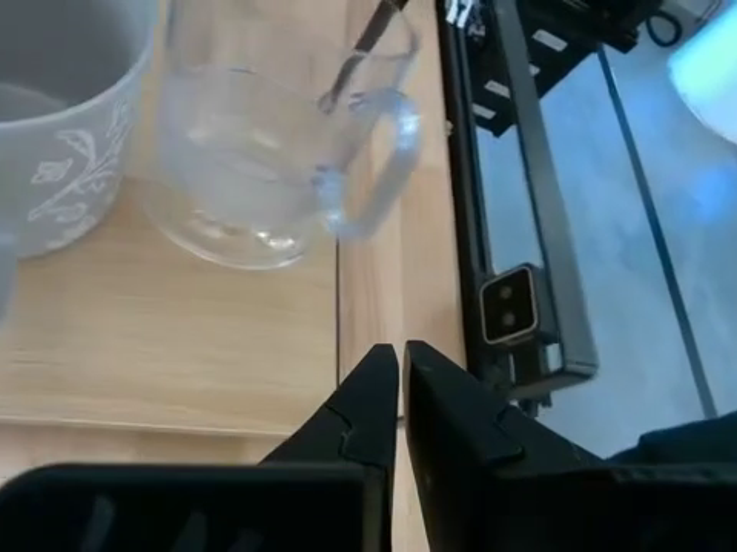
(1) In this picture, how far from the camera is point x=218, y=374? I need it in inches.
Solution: 8.0 in
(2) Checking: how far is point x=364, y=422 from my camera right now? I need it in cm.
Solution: 6.9 cm
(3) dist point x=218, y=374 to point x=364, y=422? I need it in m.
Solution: 0.150 m
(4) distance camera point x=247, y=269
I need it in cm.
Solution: 23.1 cm
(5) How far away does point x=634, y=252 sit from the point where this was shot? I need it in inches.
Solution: 79.8 in
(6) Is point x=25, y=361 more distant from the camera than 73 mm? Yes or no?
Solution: yes
